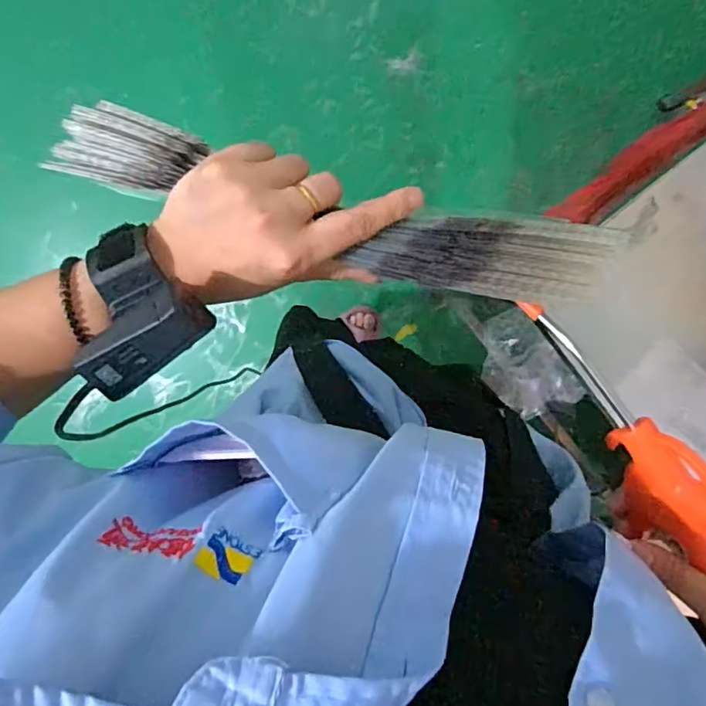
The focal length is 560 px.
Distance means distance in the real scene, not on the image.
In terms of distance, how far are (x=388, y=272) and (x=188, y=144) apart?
0.423ft

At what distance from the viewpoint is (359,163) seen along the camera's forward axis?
1.34 meters

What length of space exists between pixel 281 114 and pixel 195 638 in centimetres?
129.6

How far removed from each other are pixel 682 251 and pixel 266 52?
3.362ft

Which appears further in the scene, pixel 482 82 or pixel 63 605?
pixel 482 82

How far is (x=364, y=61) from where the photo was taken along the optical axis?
4.183 feet

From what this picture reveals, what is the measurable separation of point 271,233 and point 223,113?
3.788 feet

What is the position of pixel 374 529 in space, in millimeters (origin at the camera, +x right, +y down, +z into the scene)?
(8, 69, 218)

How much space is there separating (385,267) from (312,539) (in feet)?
0.51

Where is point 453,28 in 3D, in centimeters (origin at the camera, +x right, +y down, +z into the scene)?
(23.1, -74.7, 127.9)

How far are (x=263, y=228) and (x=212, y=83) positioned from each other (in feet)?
3.87

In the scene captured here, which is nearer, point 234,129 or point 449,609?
point 449,609

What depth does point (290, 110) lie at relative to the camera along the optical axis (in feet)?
4.27

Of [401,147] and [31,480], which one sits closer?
[31,480]

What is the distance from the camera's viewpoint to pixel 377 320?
4.367 ft

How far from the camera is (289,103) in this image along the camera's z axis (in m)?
1.30

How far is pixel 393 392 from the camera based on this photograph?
41.4 centimetres

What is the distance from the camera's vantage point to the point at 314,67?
50.80 inches

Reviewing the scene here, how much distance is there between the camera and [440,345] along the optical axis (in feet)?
4.32

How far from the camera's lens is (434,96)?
129.6 centimetres

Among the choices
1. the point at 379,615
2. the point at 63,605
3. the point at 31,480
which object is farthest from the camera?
the point at 31,480

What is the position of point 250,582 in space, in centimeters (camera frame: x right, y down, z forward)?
(-3.7, 8.4, 20.3)

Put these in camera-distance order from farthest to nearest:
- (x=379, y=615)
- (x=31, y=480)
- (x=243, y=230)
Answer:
(x=243, y=230)
(x=31, y=480)
(x=379, y=615)
